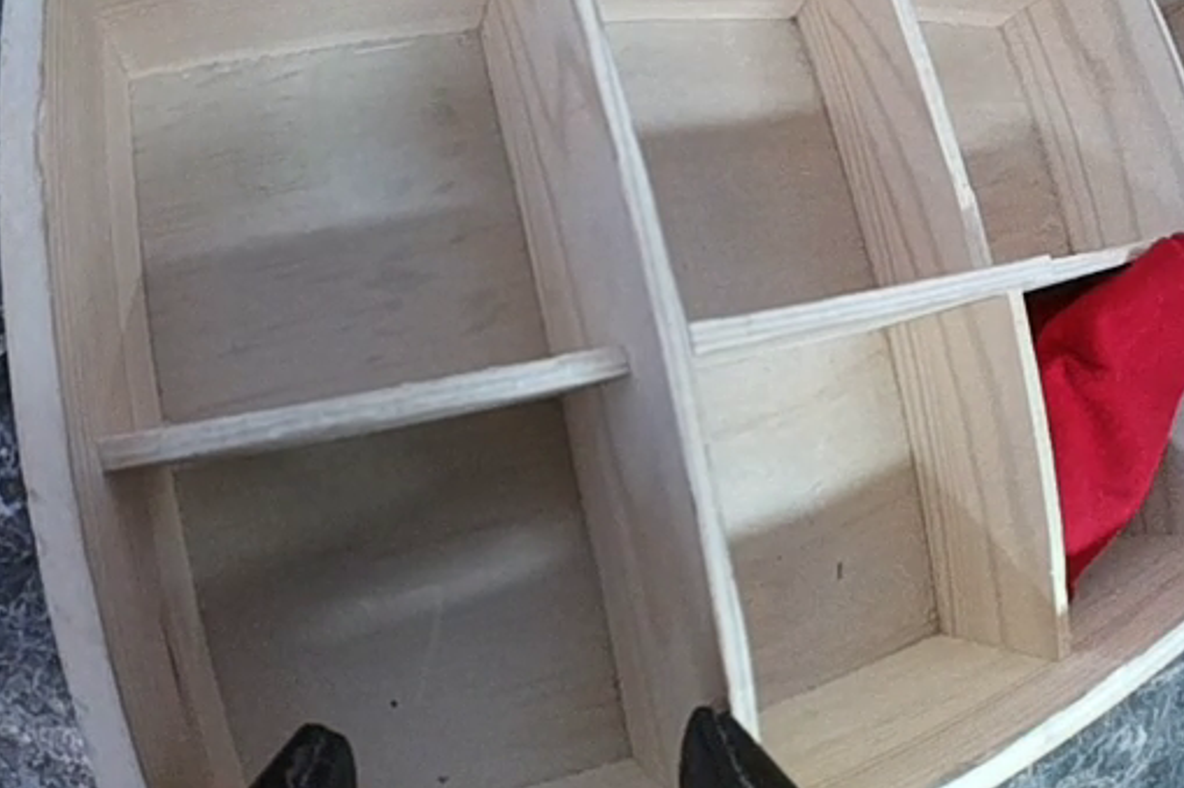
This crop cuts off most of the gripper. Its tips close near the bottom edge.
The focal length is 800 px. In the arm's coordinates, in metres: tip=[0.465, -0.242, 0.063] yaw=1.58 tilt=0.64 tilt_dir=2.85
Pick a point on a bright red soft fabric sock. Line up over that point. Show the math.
Bright red soft fabric sock: pixel (1122, 349)
Where the gripper would land: (463, 675)
Gap right in the image ~ 0.135 m
Gap up in the image ~ 0.054 m
Image right, in the arm's axes = (cos(yaw), sin(yaw)) = (cos(1.58), sin(1.58)) = (-0.009, 1.000)
Image up, in the arm's axes = (-sin(yaw), cos(yaw)) = (-1.000, -0.009)
Move = gap right * image right + gap up * image up = 0.135 * (-0.009, 1.000) + 0.054 * (-1.000, -0.009) = (-0.055, 0.135) m
Target = tip + move = (0.465, -0.242) + (-0.055, 0.135) = (0.410, -0.107) m
Distance to move = sqrt((-0.055)**2 + 0.135**2) = 0.146 m
Lined up before the move (within 0.02 m)? 0.146 >= 0.02, so no
